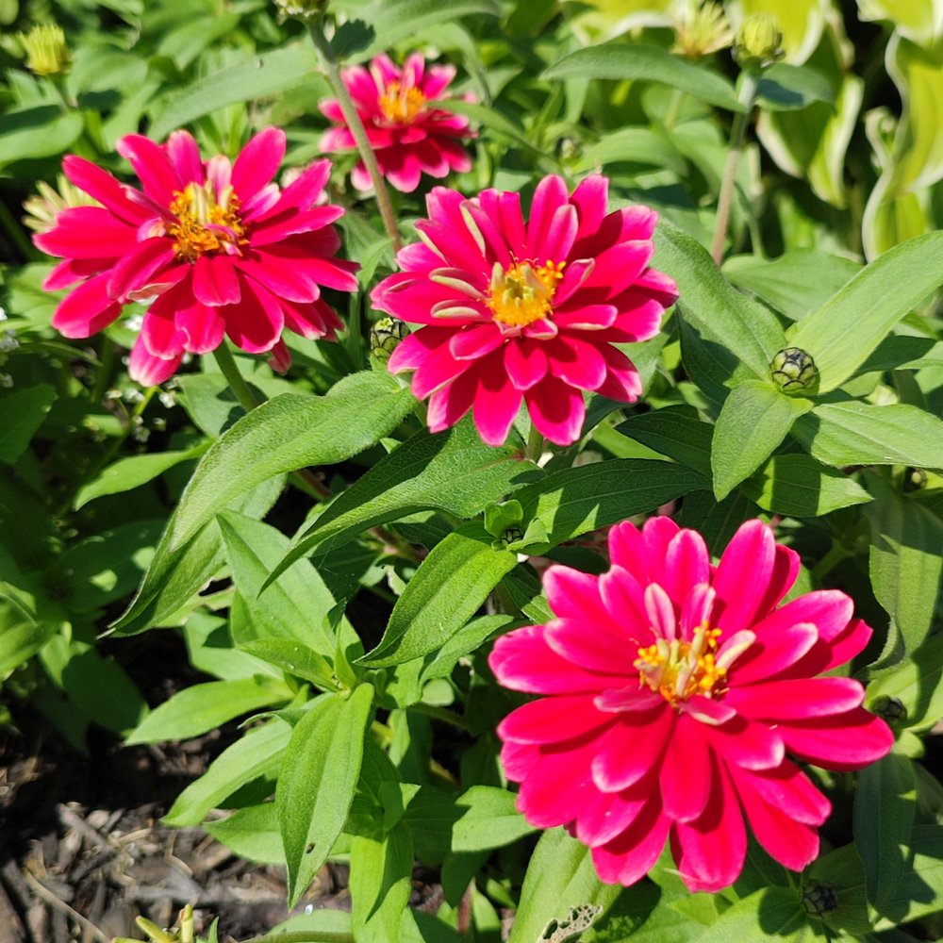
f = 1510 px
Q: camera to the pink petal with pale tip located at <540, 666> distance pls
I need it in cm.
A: 23.7
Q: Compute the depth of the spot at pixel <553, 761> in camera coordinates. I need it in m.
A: 0.233
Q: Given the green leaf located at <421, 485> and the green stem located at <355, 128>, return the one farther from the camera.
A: green stem
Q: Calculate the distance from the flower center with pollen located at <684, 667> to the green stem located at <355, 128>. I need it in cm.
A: 15.2
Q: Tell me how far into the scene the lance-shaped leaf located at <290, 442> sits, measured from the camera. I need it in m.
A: 0.264
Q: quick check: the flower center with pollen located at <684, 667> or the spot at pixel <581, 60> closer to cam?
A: flower center with pollen located at <684, 667>
